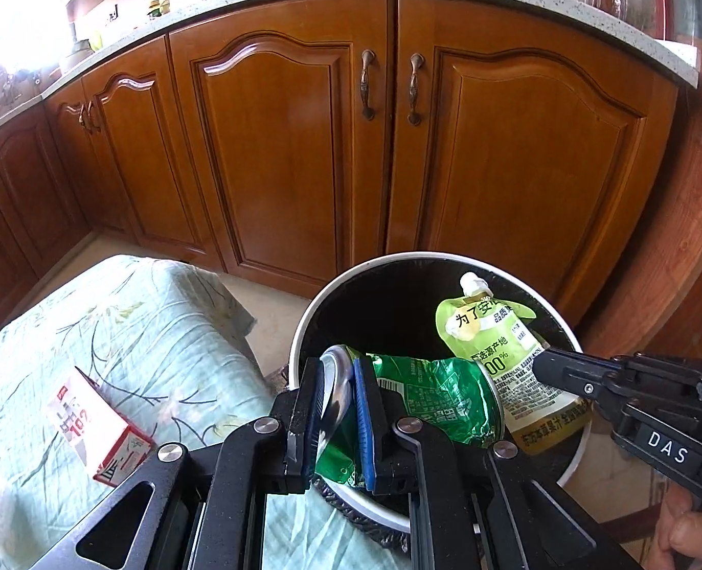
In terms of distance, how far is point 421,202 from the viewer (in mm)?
515

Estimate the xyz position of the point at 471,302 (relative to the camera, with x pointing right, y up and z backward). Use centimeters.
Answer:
(7.6, -1.1, -18.9)

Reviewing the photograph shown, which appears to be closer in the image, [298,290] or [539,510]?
[539,510]

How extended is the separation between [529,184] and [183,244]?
2.986 feet

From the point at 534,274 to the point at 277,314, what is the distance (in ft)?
2.02

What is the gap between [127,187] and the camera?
779 millimetres

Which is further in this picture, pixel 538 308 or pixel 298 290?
pixel 298 290

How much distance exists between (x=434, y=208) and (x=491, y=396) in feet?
1.48

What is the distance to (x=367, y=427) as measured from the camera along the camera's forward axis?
0.262ft

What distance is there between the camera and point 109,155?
70.4 centimetres

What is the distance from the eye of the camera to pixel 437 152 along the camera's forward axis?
1.471ft

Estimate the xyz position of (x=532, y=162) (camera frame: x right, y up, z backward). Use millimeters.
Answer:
(275, 183, -393)

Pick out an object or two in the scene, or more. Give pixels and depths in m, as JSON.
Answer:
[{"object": "crushed green can", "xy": [427, 400], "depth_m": 0.124}, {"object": "pouch", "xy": [494, 339], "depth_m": 0.169}, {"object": "round bin", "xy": [303, 330], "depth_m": 0.188}, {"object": "floral tablecloth", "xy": [146, 328], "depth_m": 0.217}]

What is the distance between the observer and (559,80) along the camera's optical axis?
292mm

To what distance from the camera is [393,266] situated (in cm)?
24.2

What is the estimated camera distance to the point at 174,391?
0.601 ft

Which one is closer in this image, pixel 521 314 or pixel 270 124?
pixel 521 314

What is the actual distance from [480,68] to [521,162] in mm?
153
